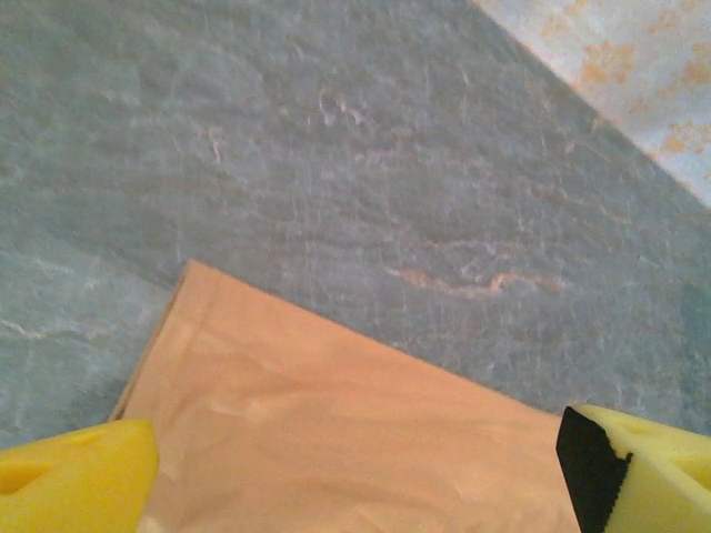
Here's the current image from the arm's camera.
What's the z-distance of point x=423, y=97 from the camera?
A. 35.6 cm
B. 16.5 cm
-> A
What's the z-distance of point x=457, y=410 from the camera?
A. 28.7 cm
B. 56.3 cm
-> A
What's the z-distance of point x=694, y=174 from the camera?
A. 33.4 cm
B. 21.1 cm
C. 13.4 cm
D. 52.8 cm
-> D
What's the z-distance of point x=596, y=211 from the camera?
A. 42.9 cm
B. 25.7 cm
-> A
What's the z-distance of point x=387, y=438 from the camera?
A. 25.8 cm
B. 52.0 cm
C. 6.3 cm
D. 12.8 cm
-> A
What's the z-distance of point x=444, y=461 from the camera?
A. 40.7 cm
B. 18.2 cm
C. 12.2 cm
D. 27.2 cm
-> D
